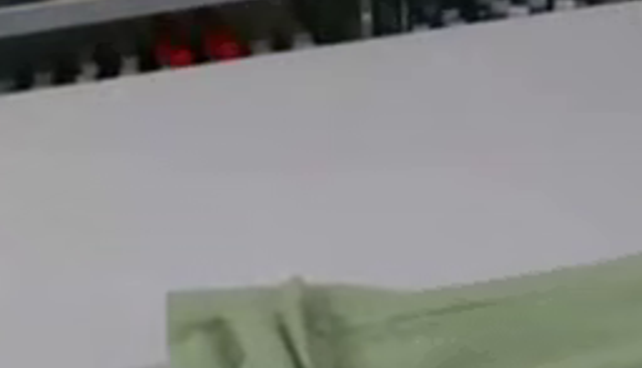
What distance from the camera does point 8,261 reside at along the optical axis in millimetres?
367

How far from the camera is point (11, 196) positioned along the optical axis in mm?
427

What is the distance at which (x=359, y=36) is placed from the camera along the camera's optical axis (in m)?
1.28

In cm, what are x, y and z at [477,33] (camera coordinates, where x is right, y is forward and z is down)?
(10.7, 59.6, -10.3)

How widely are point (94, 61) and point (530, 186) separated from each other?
3.741 feet

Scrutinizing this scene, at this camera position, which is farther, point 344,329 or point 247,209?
point 247,209

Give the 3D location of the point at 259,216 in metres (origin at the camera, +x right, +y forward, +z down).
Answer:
(-0.030, 0.392, 0.016)

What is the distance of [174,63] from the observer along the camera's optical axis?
50.89 inches

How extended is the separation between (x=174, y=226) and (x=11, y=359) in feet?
0.36

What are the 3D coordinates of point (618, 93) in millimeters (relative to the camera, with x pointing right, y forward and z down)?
(168, 495, -50)

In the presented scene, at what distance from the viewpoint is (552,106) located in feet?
1.59

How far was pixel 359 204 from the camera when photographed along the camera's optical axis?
39.7cm

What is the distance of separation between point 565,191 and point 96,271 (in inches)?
8.61

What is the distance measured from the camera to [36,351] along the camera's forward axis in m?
0.31

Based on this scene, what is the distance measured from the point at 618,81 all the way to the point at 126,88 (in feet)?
1.00

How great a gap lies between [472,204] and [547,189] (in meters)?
0.04

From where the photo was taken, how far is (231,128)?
486 mm

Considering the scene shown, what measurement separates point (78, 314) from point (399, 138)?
0.685ft

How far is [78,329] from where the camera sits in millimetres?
318
